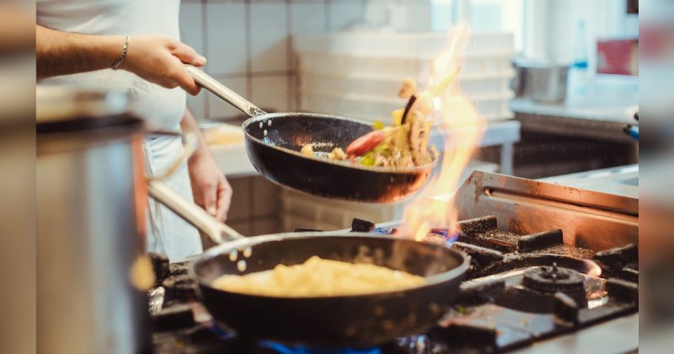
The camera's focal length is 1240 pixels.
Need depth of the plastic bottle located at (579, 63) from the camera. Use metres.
4.077 m
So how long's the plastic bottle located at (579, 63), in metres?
0.248 m
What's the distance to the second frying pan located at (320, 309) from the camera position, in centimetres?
129.8 cm
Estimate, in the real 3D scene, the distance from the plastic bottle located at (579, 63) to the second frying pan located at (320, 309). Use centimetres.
294.0 cm
